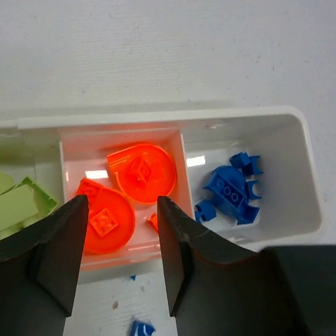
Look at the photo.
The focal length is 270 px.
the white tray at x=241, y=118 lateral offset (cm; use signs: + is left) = -8.0
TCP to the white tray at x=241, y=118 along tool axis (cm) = 6.9
